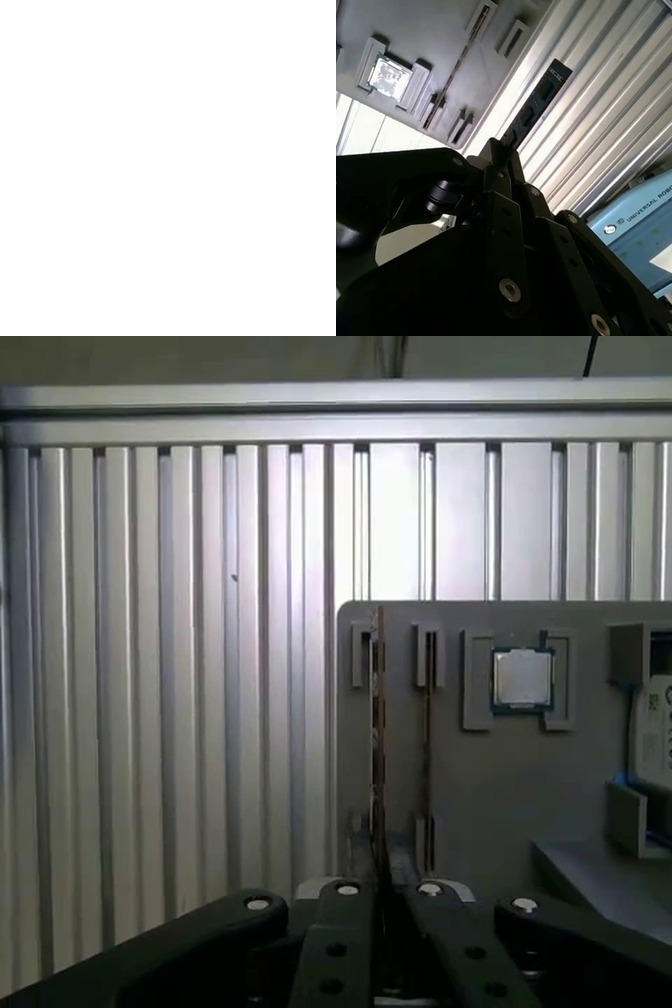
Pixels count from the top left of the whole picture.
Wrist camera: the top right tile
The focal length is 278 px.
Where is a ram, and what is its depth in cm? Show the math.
Position in the image: (535, 101)
Edges: (506, 146), (563, 64)
Apparent size = sqrt((563 - 506)^2 + (146 - 64)^2) = 100 px
Real size ≈ 4.9 cm
Distance = focal length * real size / apparent size = 278 * 4.9 / 100 = 13.6 cm
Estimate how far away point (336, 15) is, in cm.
26.0
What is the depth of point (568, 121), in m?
0.330
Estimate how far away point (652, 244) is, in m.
0.396
